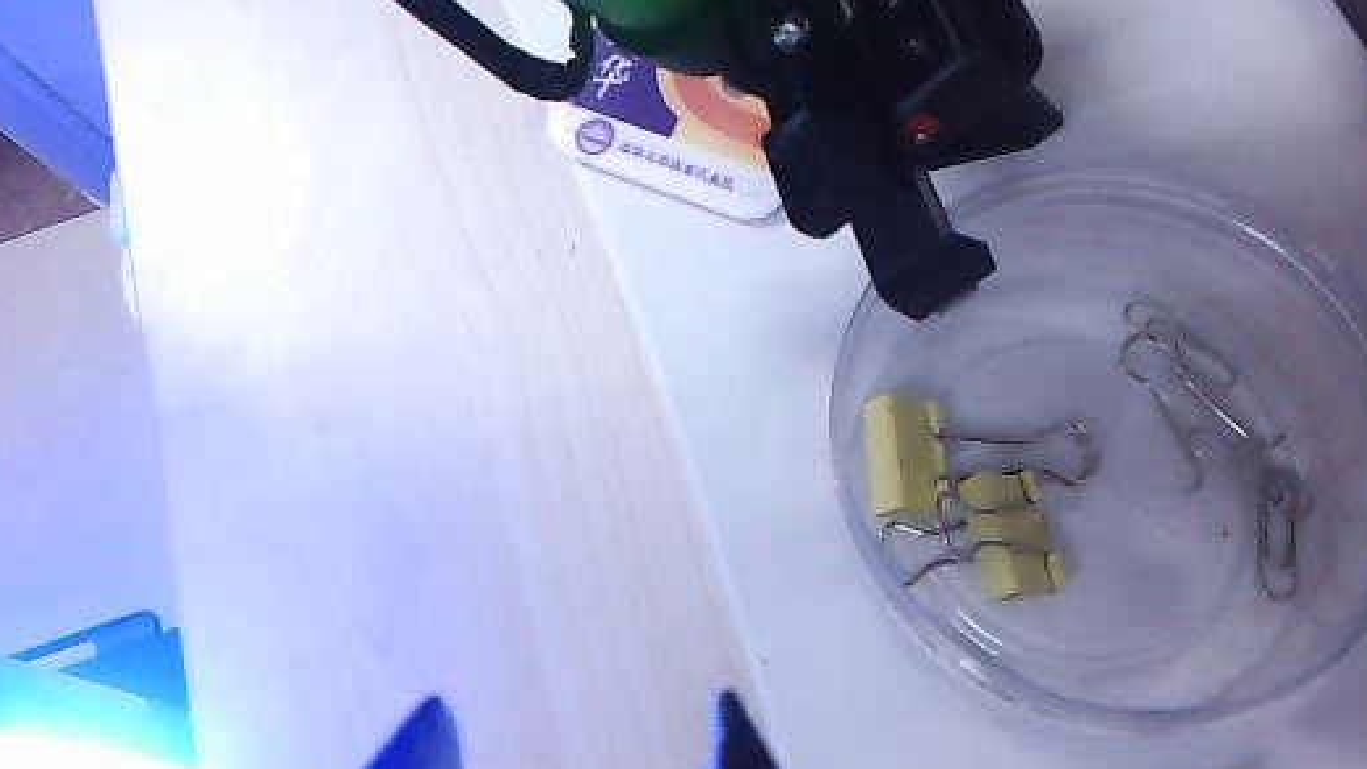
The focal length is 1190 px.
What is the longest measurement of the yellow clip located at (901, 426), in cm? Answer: 2.6 centimetres
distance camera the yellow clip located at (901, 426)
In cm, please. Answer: 26.5 centimetres
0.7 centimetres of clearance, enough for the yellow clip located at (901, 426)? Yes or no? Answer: No
